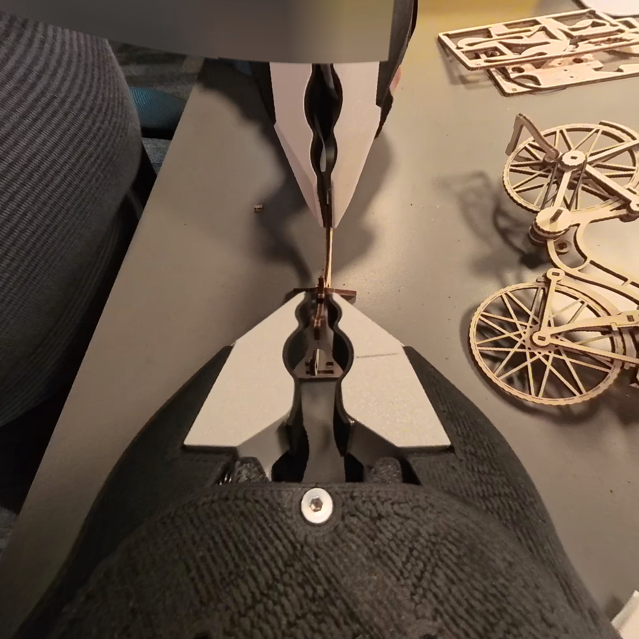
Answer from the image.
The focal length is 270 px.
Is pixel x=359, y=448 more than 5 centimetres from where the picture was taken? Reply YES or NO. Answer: YES
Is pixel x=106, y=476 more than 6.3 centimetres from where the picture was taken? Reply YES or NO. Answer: YES
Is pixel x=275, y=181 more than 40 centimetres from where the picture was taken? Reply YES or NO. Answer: NO
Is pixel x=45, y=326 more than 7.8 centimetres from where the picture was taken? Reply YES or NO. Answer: YES
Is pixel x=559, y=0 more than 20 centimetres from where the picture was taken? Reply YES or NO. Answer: YES
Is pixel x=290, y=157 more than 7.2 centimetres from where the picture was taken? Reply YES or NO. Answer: YES
